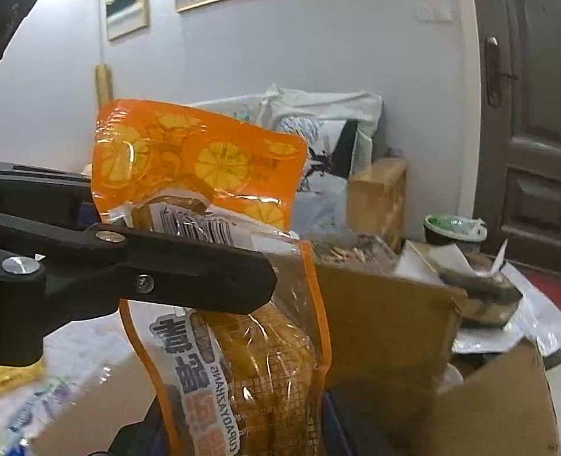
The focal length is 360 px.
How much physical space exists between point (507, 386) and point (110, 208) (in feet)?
0.63

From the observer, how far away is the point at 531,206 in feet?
5.44

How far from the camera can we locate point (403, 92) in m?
1.60

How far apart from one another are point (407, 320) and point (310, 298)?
0.09m

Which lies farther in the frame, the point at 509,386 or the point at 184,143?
the point at 509,386

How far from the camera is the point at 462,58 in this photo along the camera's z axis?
4.694 feet

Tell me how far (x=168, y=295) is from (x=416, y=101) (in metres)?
1.79

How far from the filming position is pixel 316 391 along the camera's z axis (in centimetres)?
11.3

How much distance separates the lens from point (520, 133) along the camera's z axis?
5.182ft

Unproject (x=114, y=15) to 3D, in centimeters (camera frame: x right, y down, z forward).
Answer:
(-113.4, -165.0, 210.3)

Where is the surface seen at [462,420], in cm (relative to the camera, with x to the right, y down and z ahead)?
(9.9, 9.4, 14.9)

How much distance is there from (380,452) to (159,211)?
95 millimetres

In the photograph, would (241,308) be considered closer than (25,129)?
Yes

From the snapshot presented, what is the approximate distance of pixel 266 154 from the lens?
13.5 centimetres

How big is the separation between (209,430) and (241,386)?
17mm

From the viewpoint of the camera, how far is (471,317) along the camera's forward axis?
0.38 m

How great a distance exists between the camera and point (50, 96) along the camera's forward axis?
1.93m

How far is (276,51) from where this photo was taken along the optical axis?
1788 millimetres

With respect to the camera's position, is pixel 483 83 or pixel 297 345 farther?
pixel 483 83

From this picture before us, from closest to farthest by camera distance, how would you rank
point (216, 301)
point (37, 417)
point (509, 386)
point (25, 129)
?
point (216, 301)
point (509, 386)
point (37, 417)
point (25, 129)

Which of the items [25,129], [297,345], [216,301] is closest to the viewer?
[216,301]

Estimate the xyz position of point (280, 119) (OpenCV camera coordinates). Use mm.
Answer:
(7, -550, 1757)

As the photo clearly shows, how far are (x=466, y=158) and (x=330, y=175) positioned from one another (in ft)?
2.30
